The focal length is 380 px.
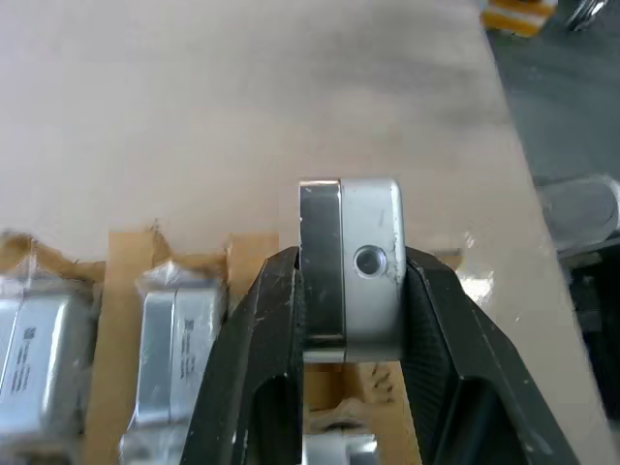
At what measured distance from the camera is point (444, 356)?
0.061 m

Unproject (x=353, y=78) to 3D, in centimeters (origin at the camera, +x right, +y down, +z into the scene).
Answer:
(2.6, -9.7, 23.3)

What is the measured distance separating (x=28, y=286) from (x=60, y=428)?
0.044 metres

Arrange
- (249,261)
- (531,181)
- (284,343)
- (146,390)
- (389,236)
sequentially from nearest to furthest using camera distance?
1. (284,343)
2. (389,236)
3. (146,390)
4. (249,261)
5. (531,181)

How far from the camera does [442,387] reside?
6.1cm

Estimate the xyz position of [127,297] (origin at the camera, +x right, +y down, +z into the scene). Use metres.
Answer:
(-0.060, 0.020, 0.124)

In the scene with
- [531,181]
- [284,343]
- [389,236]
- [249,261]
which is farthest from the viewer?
[531,181]

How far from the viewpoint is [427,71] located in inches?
9.64

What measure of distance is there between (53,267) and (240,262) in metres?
0.062

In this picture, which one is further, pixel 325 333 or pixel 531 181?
pixel 531 181

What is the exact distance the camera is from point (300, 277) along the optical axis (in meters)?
0.081

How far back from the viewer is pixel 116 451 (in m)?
0.108

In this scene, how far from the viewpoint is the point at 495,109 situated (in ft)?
0.779

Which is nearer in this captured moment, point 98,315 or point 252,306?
point 252,306

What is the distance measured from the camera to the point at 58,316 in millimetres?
114

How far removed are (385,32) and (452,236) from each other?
0.155 meters

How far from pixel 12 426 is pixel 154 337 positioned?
43mm

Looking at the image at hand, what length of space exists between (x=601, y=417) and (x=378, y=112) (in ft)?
0.599

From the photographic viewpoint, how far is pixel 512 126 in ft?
0.765

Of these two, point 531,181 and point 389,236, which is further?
point 531,181

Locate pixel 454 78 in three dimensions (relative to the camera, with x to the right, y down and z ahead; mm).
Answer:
(94, -103, 245)

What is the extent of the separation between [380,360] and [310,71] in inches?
7.78

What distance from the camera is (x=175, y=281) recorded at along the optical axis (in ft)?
0.404
